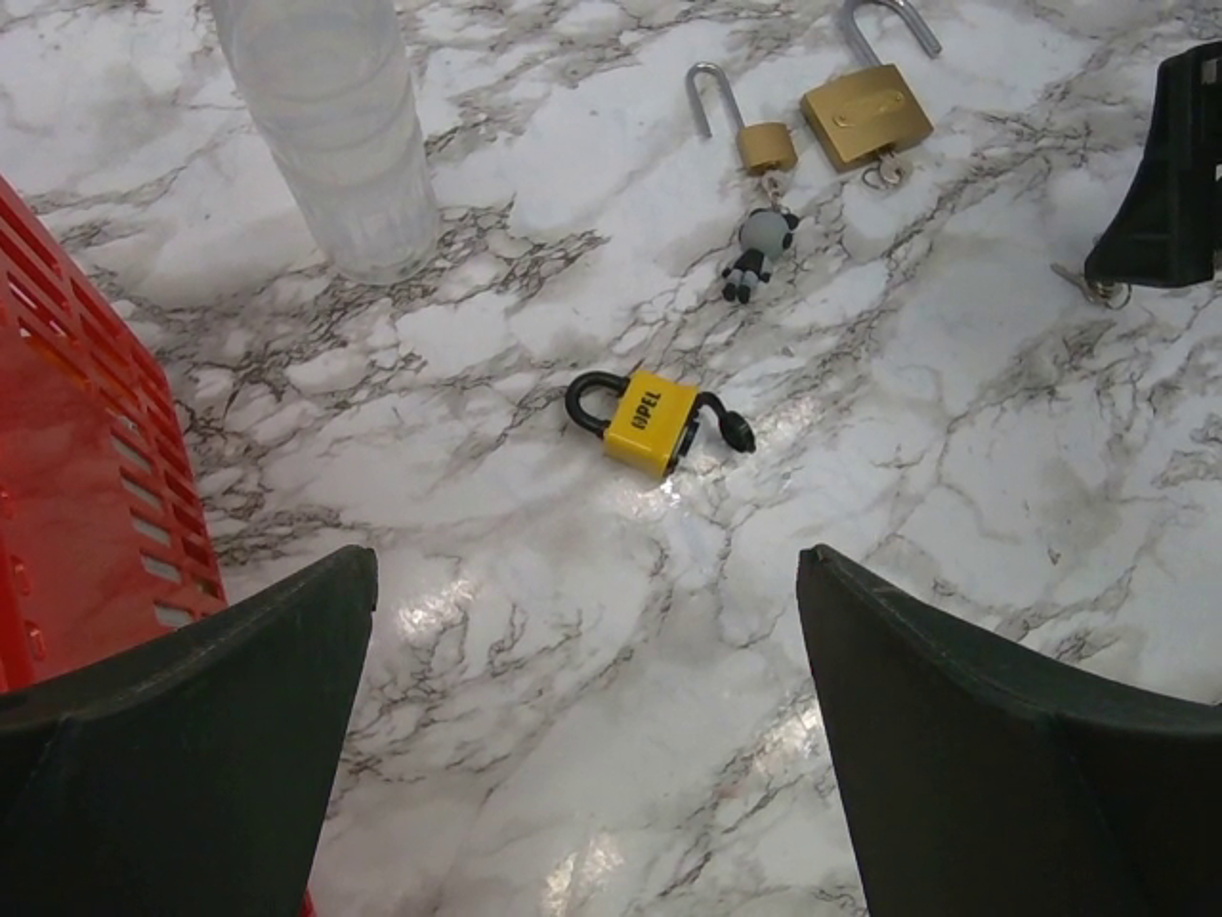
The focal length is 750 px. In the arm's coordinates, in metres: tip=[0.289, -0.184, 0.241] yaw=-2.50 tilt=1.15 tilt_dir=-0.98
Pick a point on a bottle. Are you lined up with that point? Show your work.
Bottle: pixel (319, 65)
Where the gripper would land, going straight down: (548, 629)
Gap right in the picture ≈ -0.088 m
Gap up in the picture ≈ 0.179 m
Picture right, in the arm's axes = (cos(yaw), sin(yaw)) = (cos(-2.50), sin(-2.50)) = (-0.801, -0.598)
Picture up, in the arm's axes = (-sin(yaw), cos(yaw)) = (0.598, -0.801)
Move = gap right * picture right + gap up * picture up = -0.088 * (-0.801, -0.598) + 0.179 * (0.598, -0.801) = (0.178, -0.091) m
Goal = tip + move = (0.289, -0.184) + (0.178, -0.091) = (0.467, -0.275) m
Length of the move = sqrt(0.178^2 + (-0.091)^2) = 0.200 m
Lined up (within 0.02 m)? 0.200 >= 0.02, so no
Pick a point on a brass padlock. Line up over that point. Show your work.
Brass padlock: pixel (766, 144)
Where the gripper would land, going straight down: (548, 629)
Gap right in the picture ≈ 0.118 m
Gap up in the picture ≈ 0.274 m
Picture right, in the arm's axes = (cos(yaw), sin(yaw)) = (cos(-2.50), sin(-2.50)) = (-0.801, -0.598)
Picture up, in the arm's axes = (-sin(yaw), cos(yaw)) = (0.598, -0.801)
Move = gap right * picture right + gap up * picture up = 0.118 * (-0.801, -0.598) + 0.274 * (0.598, -0.801) = (0.069, -0.290) m
Goal = tip + move = (0.289, -0.184) + (0.069, -0.290) = (0.358, -0.474) m
Length of the move = sqrt(0.069^2 + (-0.290)^2) = 0.298 m
Lined up already (within 0.02 m)? 0.298 >= 0.02, so no
